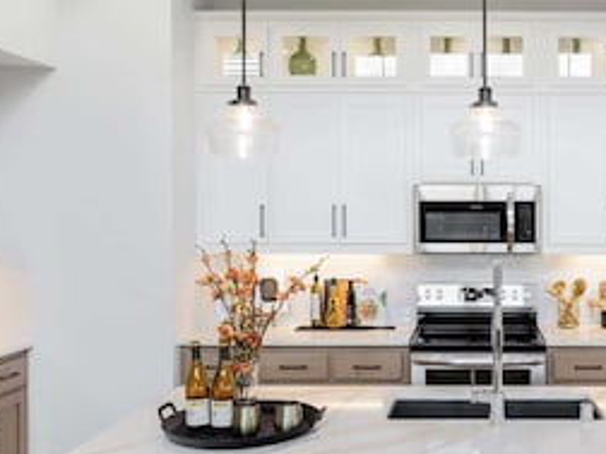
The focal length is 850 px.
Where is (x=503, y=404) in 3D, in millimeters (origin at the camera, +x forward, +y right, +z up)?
(2716, 660, -588)

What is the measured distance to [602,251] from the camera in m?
4.39

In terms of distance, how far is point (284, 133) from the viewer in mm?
4704

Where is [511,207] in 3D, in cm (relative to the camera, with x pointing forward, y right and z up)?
(437, 110, 10)

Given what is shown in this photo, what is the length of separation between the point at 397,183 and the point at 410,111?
40cm

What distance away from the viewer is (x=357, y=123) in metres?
4.64

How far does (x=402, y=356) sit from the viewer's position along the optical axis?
4.29 meters

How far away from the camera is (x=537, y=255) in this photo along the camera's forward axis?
4.65 m

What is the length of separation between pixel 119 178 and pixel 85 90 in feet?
1.57

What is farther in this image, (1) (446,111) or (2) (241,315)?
(1) (446,111)

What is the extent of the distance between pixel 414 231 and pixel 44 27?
6.81ft

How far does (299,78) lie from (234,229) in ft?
2.93

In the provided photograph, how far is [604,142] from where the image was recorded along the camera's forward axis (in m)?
4.38

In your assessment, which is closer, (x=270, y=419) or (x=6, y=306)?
(x=270, y=419)

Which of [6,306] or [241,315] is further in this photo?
[6,306]

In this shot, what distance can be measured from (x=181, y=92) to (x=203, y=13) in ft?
1.56

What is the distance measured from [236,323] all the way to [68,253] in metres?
2.31

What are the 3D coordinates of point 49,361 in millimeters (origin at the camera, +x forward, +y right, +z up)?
(4610, -1224, -675)

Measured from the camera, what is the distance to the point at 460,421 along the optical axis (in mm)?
2543

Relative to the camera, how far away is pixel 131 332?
453cm

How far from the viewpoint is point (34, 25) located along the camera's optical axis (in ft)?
14.4
